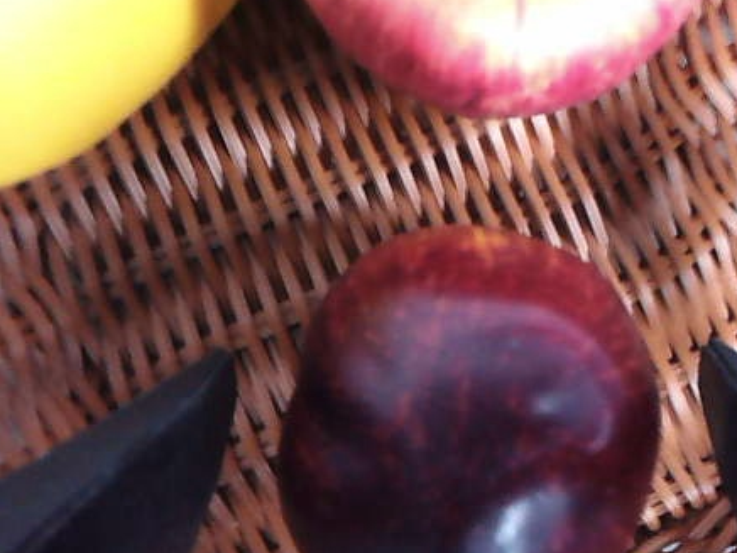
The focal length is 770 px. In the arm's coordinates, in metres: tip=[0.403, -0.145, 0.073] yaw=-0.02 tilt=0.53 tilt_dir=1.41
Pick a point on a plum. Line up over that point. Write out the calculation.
Plum: pixel (470, 410)
Where the gripper would land: (477, 366)
Error right in the picture ≈ -0.003 m
Error up in the picture ≈ -0.004 m
Picture right, in the arm's axes = (cos(yaw), sin(yaw)) = (cos(-0.02), sin(-0.02)) = (1.000, -0.020)
Picture up, in the arm's axes = (-sin(yaw), cos(yaw)) = (0.020, 1.000)
Move = error right · picture right + error up · picture up = -0.003 · (1.000, -0.020) + (-0.004) · (0.020, 1.000) = (-0.003, -0.004) m
New position = tip + move = (0.403, -0.145) + (-0.003, -0.004) = (0.400, -0.149) m
Distance to move = √((-0.003)² + (-0.004)²) = 0.005 m
Lined up to begin with (within 0.02 m)? 0.005 < 0.02, so yes
